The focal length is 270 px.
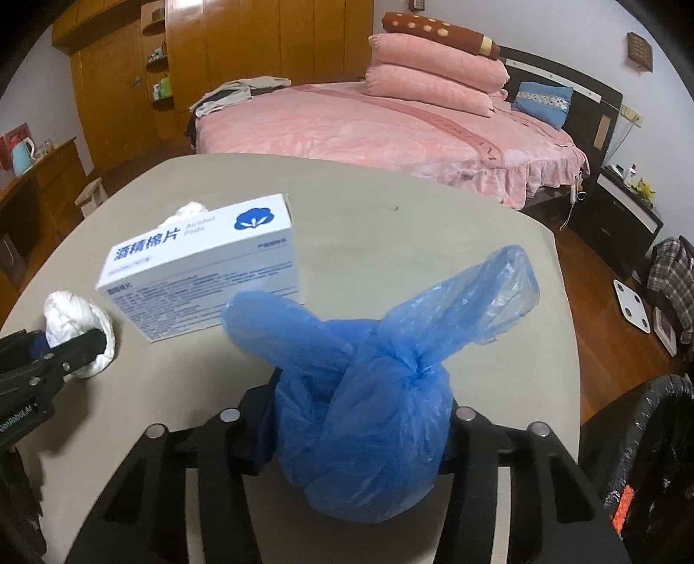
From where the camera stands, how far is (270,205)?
0.113 meters

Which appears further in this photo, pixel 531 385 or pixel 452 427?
pixel 531 385

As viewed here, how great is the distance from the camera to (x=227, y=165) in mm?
283

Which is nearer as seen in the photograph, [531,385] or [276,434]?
[276,434]

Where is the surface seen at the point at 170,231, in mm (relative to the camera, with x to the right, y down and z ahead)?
(-84, -31, 104)

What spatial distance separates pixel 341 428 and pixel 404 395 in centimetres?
2.0

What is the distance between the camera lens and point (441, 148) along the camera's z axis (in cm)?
51.9

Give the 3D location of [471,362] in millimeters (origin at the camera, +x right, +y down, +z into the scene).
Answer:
(65, 34, 126)

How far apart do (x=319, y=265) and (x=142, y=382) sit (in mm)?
132

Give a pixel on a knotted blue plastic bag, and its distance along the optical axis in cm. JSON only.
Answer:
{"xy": [369, 417], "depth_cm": 6.9}

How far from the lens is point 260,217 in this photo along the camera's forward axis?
107 millimetres

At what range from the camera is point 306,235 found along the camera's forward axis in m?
0.188

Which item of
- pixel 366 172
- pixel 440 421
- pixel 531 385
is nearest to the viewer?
pixel 440 421

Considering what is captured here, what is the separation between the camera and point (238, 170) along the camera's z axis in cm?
27.2

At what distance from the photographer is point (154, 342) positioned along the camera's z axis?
12.8cm

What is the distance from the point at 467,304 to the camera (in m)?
0.090

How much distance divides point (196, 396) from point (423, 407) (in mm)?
106

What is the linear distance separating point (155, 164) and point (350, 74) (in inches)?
94.83
